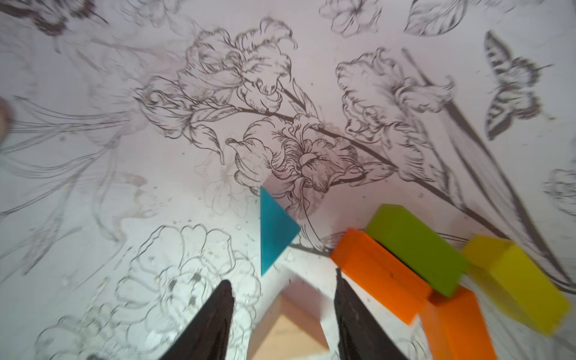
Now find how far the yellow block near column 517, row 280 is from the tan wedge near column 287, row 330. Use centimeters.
17.5 centimeters.
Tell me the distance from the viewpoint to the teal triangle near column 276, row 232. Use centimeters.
13.9 centimeters.
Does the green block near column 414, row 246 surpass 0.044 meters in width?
No.
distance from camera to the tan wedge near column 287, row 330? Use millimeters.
138 millimeters.
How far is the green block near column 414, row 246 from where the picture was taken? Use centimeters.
14.9 centimeters.
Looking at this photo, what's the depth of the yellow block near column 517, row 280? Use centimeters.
15.1 centimeters.
